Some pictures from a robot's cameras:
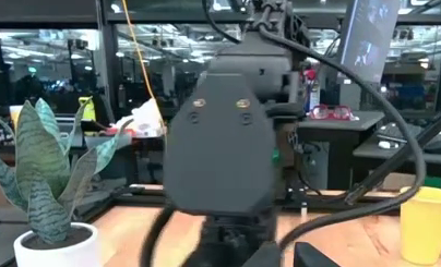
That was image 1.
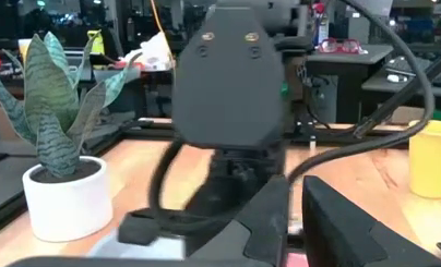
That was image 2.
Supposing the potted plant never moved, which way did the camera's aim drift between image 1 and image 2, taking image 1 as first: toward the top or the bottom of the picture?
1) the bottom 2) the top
1

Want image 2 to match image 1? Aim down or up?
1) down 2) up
2

